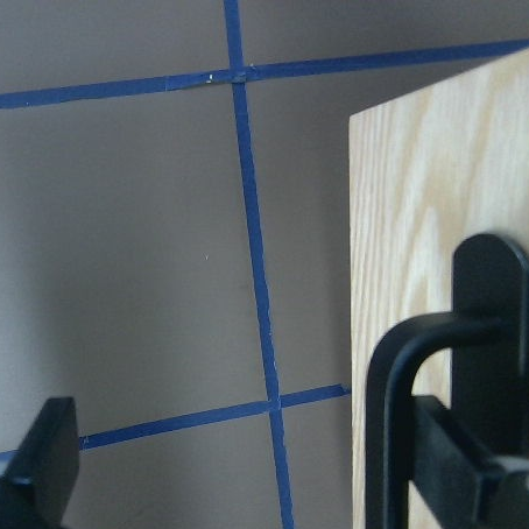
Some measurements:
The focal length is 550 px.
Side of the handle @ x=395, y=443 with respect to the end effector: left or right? Confirmed: right.
